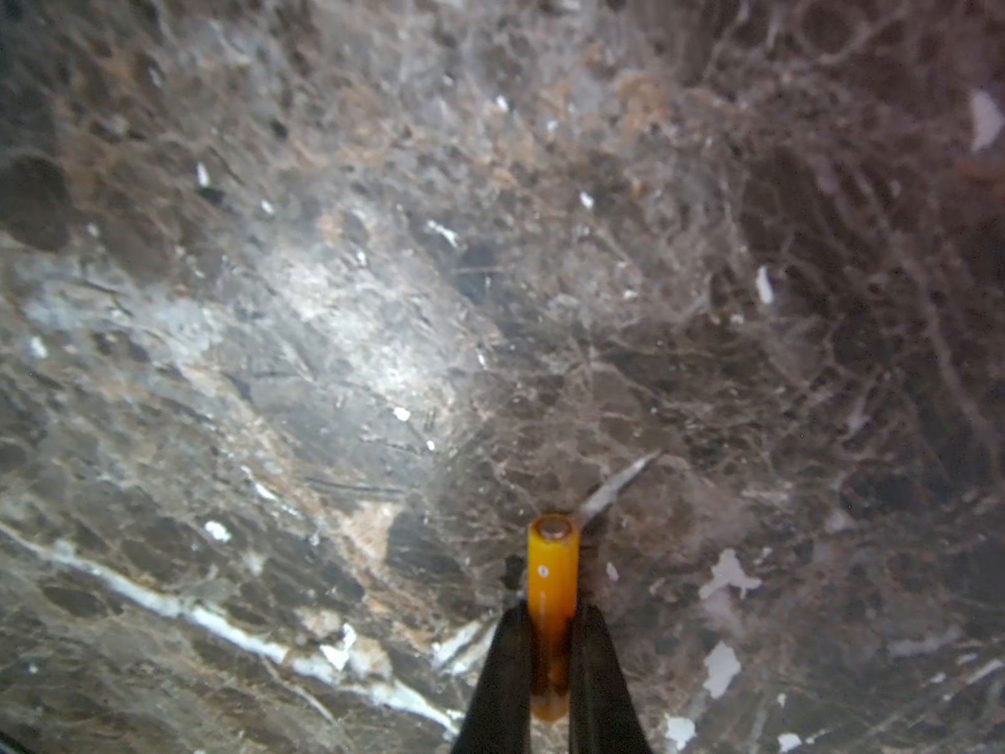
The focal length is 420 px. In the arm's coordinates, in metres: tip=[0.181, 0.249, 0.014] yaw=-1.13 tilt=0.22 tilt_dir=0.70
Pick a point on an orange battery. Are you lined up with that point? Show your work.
Orange battery: pixel (552, 573)
Going straight down, the gripper lands at: (542, 616)
Offset right in the image ≈ 0.002 m
Offset up in the image ≈ 0.017 m
Image right, in the arm's axes = (cos(yaw), sin(yaw)) = (cos(-1.13), sin(-1.13)) = (0.427, -0.904)
Image up, in the arm's axes = (-sin(yaw), cos(yaw)) = (0.904, 0.427)
Move = offset right × image right + offset up × image up = 0.002 × (0.427, -0.904) + 0.017 × (0.904, 0.427) = (0.016, 0.005) m
New position = tip + move = (0.181, 0.249) + (0.016, 0.005) = (0.197, 0.254) m
Distance to move = √(0.016² + 0.005²) = 0.017 m
Lined up (within 0.02 m)? 0.017 < 0.02, so yes
